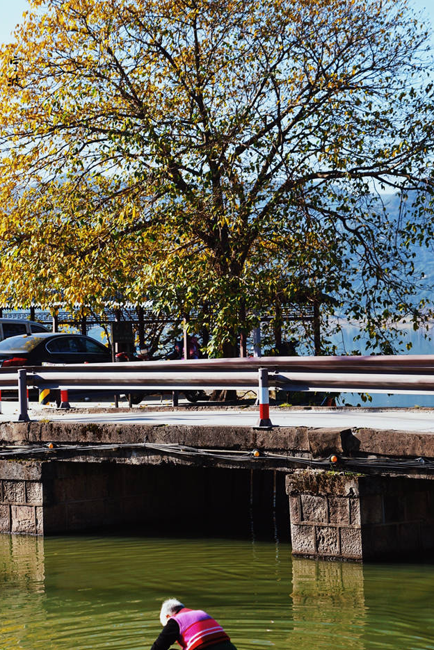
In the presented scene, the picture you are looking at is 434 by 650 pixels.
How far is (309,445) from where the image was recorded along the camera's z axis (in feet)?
36.2

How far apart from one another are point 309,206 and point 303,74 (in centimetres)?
269

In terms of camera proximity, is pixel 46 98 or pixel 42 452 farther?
pixel 46 98

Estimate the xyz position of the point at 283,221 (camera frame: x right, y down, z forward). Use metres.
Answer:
(1.26, -1.97, 19.08)

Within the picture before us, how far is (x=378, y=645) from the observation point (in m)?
8.04

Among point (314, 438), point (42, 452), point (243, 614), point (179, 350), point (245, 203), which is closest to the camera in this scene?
point (243, 614)

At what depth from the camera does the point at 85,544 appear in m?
12.5

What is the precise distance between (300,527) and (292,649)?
10.1 ft

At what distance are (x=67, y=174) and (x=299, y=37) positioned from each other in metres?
5.24

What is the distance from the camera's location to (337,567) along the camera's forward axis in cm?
1058

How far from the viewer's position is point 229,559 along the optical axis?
11.5 m

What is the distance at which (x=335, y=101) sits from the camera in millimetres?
19131

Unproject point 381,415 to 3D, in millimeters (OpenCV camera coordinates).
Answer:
(2294, 1261, 14054)

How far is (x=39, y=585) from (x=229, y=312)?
8.34 m

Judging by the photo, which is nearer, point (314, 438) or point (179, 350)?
point (314, 438)

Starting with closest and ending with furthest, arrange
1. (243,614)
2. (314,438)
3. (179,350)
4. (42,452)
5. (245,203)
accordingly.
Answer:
1. (243,614)
2. (314,438)
3. (42,452)
4. (245,203)
5. (179,350)

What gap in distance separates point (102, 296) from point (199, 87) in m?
4.40

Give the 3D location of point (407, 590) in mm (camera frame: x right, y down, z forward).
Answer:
(1829, 2546, 9684)

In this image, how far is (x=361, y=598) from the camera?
31.0 ft

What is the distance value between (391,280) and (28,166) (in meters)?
7.44

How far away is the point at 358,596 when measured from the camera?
31.2 ft

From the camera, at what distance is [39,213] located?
1953 cm
